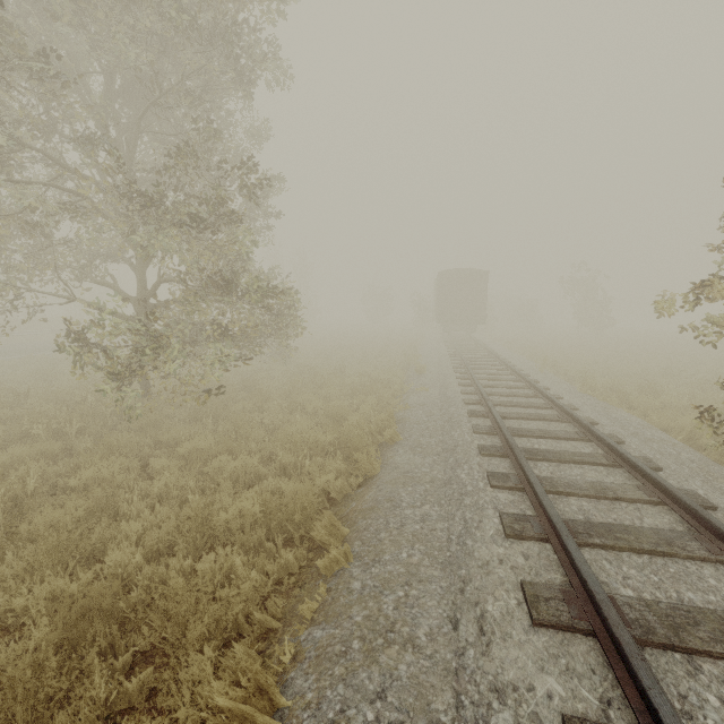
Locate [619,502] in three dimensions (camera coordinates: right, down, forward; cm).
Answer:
(309, 169, 435)

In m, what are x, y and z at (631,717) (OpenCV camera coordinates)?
(1.54, 2.03, 2.07)

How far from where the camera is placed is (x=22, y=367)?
14.6 meters

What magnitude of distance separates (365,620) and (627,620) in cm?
192

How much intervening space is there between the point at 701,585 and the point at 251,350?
10.2m

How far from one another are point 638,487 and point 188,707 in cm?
522

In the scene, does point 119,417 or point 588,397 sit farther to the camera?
point 588,397

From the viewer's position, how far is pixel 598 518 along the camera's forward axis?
4016mm

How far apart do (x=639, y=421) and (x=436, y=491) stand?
611 centimetres

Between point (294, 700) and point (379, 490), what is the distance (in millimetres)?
2759

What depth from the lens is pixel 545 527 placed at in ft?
12.2

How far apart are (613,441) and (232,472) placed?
608 centimetres

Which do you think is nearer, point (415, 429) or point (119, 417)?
point (415, 429)

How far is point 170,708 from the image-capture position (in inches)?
103

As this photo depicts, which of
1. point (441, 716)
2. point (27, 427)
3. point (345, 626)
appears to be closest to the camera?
point (441, 716)

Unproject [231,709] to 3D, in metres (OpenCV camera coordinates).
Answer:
(-0.81, 2.15, 2.24)

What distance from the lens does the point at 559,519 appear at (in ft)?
11.8

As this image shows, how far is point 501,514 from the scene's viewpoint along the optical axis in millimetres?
3996

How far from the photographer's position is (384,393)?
36.6 feet

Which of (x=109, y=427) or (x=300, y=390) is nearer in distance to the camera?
(x=109, y=427)

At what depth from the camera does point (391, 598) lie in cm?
309

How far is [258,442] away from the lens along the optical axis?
24.7 feet

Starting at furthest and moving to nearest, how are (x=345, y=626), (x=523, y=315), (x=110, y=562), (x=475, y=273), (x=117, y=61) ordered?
(x=523, y=315), (x=475, y=273), (x=117, y=61), (x=110, y=562), (x=345, y=626)
